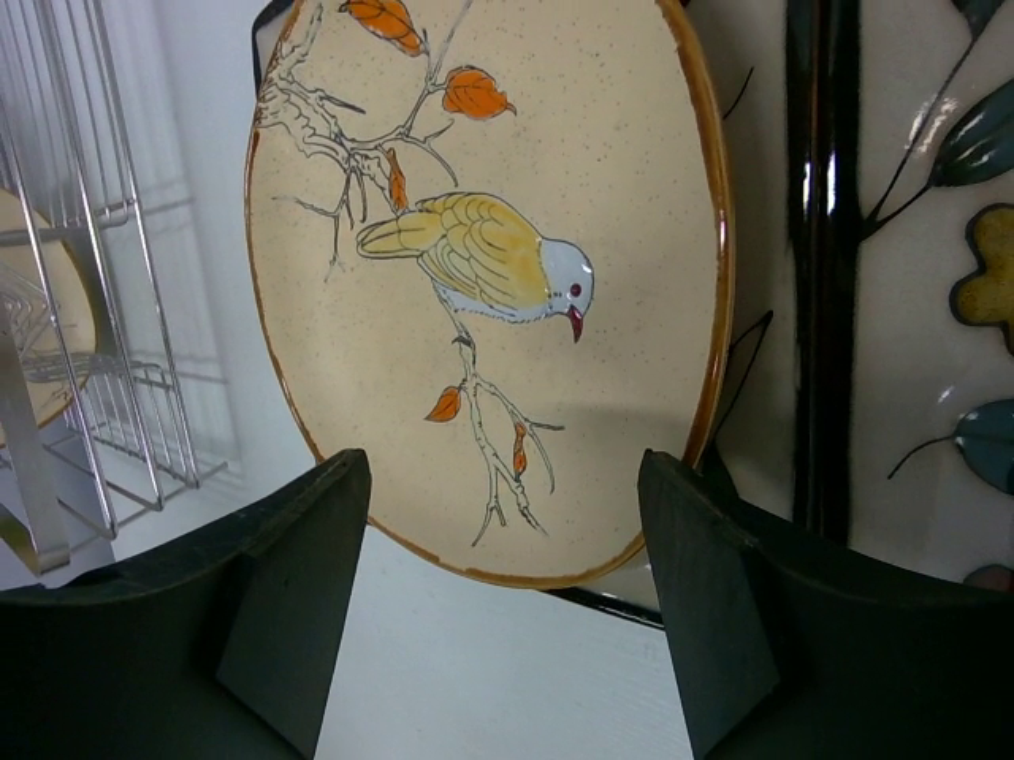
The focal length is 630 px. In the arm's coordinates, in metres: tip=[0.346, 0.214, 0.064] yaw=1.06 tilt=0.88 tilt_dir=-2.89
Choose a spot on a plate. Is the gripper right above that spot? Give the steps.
Plate: pixel (491, 233)
Where the gripper would land: (584, 426)
Error right in the image: about -0.036 m
Error up in the image: about 0.052 m
Image right, in the arm's axes = (cos(yaw), sin(yaw)) = (cos(1.06), sin(1.06)) = (0.489, 0.872)
Image up, in the arm's axes = (-sin(yaw), cos(yaw)) = (-0.872, 0.489)
Move = error right * image right + error up * image up = -0.036 * (0.489, 0.872) + 0.052 * (-0.872, 0.489) = (-0.063, -0.006) m
New position = tip + move = (0.346, 0.214) + (-0.063, -0.006) = (0.283, 0.208) m
Length of the move = sqrt((-0.063)^2 + (-0.006)^2) = 0.063 m
Lined up (within 0.02 m)? 0.063 >= 0.02, so no
